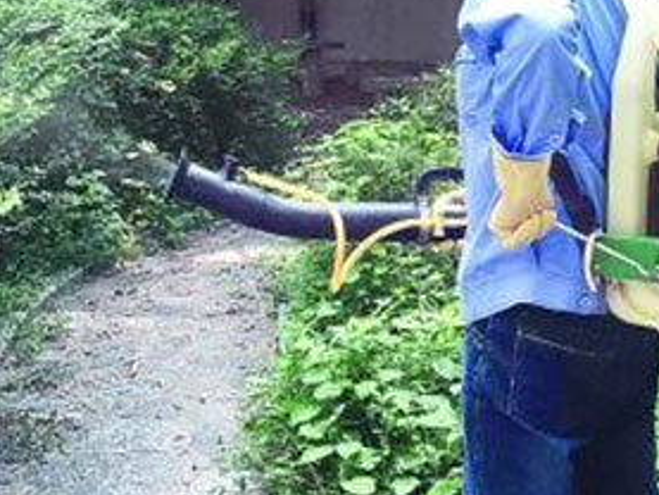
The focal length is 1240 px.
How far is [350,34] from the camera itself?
14001 millimetres

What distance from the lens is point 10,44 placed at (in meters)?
4.47

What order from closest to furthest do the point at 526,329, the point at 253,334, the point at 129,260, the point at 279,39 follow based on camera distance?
1. the point at 526,329
2. the point at 253,334
3. the point at 129,260
4. the point at 279,39

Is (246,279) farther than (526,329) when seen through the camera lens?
Yes

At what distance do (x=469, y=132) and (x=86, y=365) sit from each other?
11.1 ft

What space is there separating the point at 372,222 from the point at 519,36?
2.11ft

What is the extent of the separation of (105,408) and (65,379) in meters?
0.39

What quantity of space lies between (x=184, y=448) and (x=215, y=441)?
0.12m

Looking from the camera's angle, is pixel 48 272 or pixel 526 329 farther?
pixel 48 272

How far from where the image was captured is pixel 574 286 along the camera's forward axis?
7.01 ft

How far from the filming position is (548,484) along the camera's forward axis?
222 cm

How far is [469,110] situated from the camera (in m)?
2.13

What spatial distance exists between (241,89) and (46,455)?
500 centimetres

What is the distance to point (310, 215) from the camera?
95.8 inches

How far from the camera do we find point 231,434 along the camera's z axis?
4473 mm

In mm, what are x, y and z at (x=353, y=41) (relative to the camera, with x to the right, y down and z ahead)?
(272, -2339, 13994)

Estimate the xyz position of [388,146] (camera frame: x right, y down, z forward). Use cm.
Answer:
(28, -49, 596)

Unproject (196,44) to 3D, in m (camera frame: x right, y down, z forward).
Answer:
(-0.95, -1.45, 8.74)

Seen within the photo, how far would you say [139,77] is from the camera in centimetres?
787

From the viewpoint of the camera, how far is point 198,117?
8446 millimetres

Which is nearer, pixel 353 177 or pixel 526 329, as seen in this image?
pixel 526 329

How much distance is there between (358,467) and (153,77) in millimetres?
4898

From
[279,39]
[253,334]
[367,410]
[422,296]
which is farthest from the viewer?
[279,39]
